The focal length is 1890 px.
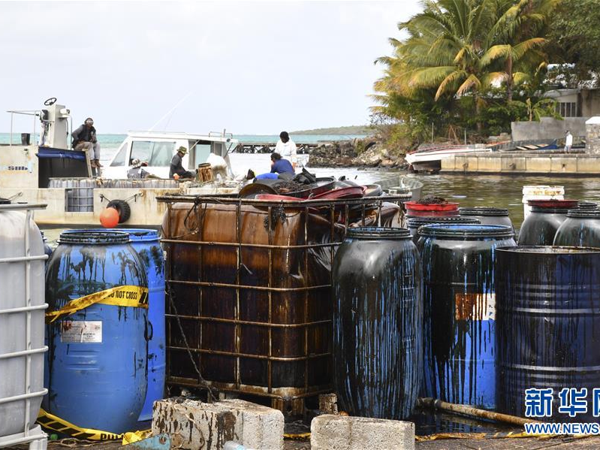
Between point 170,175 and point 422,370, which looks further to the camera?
point 170,175

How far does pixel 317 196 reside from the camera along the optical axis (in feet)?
42.6

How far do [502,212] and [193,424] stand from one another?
6.69m

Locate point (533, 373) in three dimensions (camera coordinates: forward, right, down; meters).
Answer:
(11.78, 1.46, 0.93)

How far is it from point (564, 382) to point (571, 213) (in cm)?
382

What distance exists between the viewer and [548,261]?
11.5m

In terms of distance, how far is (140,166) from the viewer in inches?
1976

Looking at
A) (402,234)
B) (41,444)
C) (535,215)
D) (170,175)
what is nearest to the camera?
(41,444)

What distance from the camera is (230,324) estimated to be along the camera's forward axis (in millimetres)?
12736

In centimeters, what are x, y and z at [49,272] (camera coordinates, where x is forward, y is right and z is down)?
(1117, -148, 28)

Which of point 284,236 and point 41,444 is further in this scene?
point 284,236

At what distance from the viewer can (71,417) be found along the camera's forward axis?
442 inches

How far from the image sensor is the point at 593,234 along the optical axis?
14.9 meters

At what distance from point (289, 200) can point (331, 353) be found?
115cm

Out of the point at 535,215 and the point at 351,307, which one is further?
the point at 535,215

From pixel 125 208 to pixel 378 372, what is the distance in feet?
97.7

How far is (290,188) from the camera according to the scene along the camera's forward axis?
1355cm

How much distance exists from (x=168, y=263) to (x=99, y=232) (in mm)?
1685

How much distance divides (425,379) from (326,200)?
159cm

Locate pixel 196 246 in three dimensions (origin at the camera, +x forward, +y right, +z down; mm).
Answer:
(13018, -714, 150)

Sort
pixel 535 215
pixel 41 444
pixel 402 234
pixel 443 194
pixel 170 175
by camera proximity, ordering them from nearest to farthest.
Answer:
1. pixel 41 444
2. pixel 402 234
3. pixel 535 215
4. pixel 170 175
5. pixel 443 194

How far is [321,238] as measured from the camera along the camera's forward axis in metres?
12.6

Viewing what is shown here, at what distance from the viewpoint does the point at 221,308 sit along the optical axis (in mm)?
12806
